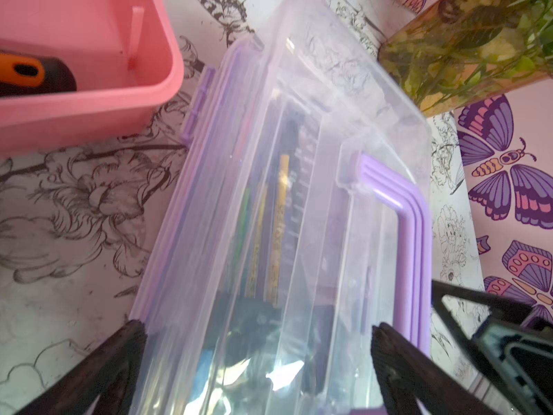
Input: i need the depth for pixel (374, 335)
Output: The camera is 9.7 centimetres from pixel (374, 335).
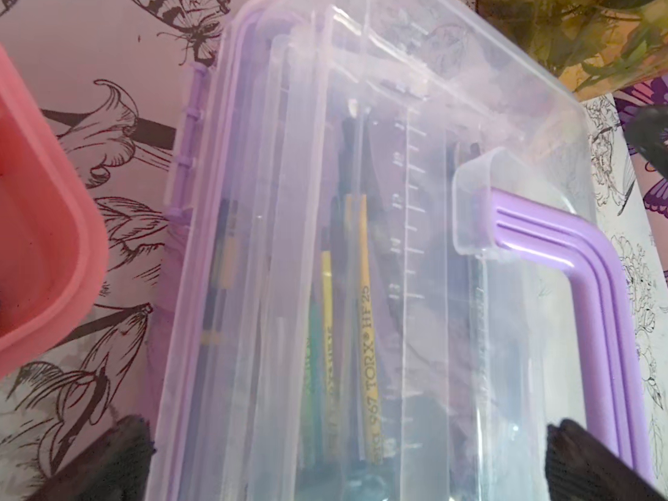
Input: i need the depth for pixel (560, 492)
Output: The camera is 9.3 centimetres from pixel (560, 492).
